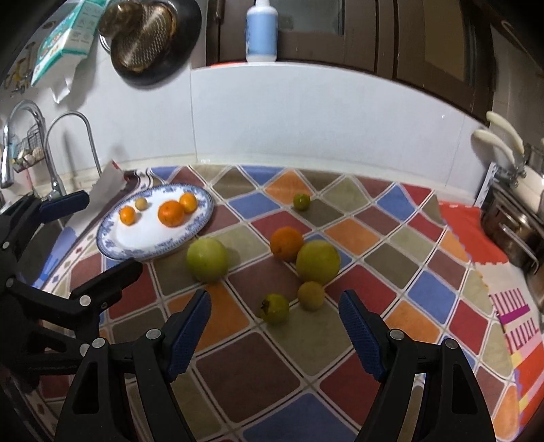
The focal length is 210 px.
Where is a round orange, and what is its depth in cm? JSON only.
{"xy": [286, 241], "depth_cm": 23.8}
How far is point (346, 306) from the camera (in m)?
0.101
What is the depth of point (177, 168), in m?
0.393
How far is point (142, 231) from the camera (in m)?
0.289
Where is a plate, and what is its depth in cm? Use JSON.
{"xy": [146, 240], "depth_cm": 27.2}
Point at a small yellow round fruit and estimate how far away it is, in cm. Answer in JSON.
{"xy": [310, 293], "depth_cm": 19.5}
